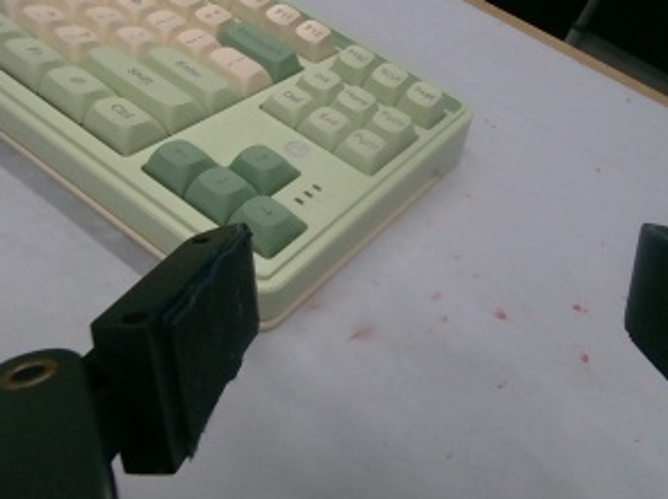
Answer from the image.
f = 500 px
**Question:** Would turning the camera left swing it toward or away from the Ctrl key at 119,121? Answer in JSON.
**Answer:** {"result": "toward"}

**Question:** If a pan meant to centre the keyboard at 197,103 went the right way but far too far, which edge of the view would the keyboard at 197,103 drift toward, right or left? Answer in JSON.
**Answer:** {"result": "right"}

